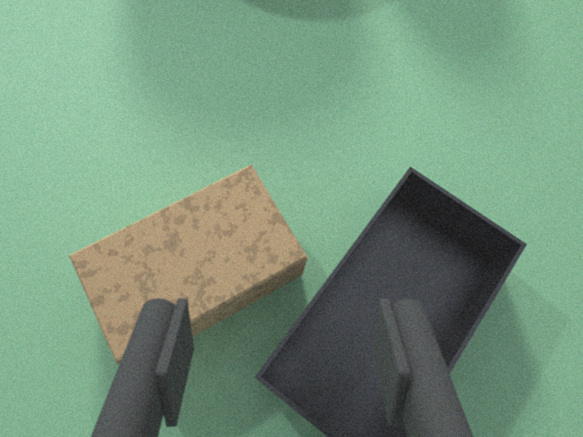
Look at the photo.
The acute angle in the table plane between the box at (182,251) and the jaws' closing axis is 30 deg.
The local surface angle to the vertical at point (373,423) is 90 deg.
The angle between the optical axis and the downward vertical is 19 deg.
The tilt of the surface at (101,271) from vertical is 90 deg.
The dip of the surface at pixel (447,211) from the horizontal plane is 90 deg.
